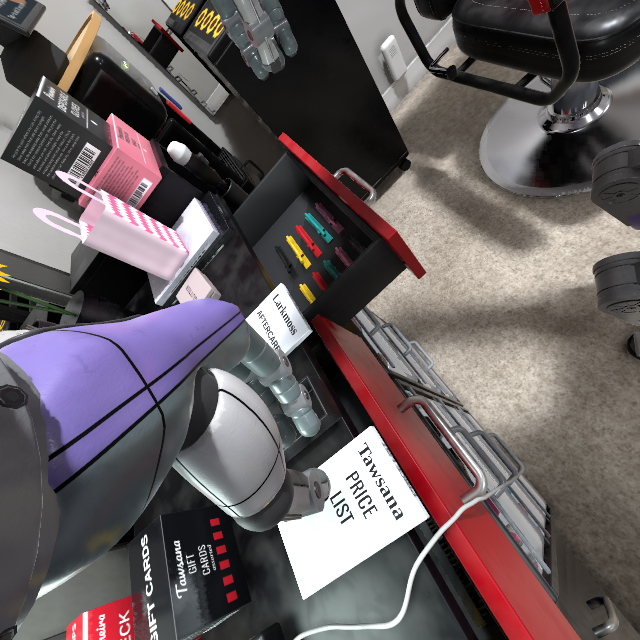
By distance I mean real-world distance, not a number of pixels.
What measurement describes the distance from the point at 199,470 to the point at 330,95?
1.23m

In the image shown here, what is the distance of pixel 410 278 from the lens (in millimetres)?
1232

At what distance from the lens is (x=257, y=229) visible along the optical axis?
2.313 feet

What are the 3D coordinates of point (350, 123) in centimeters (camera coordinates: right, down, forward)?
(11.0, -70.6, 112.9)

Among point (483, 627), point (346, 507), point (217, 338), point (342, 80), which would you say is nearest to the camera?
point (217, 338)

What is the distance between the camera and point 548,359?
2.958 ft

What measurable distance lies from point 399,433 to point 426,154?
1400mm

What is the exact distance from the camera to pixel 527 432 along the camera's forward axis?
878 millimetres

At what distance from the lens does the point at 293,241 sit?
651mm

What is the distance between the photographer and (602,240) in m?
0.92

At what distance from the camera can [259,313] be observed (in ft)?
1.45

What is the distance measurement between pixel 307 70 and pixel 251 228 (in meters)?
0.62

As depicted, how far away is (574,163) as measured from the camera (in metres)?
0.99

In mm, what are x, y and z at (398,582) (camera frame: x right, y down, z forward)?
(64, 214, 256)

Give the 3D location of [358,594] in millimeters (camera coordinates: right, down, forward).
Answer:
(33, 236, 270)

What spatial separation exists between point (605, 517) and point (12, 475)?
1.10 m

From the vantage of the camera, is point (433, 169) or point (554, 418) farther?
point (433, 169)

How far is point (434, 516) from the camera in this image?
0.28 m

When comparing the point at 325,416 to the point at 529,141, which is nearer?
the point at 325,416

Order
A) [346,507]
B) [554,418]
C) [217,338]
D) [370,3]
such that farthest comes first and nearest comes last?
[370,3] → [554,418] → [346,507] → [217,338]

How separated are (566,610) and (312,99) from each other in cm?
130.6

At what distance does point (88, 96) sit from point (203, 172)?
1.285 ft

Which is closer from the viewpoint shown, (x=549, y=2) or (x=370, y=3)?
(x=549, y=2)
